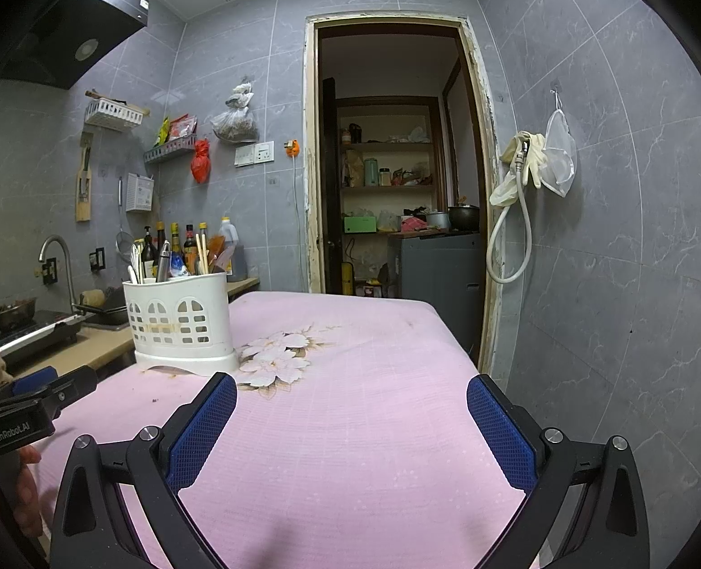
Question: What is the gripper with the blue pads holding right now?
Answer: Nothing.

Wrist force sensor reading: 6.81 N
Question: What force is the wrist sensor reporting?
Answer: The wrist sensor is reporting a force of 6.81 N.

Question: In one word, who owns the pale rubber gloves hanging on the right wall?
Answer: Unknown.

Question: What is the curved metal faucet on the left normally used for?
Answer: It is used to run water into the sink for washing.

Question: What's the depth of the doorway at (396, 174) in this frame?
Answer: 219.4 cm.

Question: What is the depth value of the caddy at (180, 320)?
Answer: 30.1 cm.

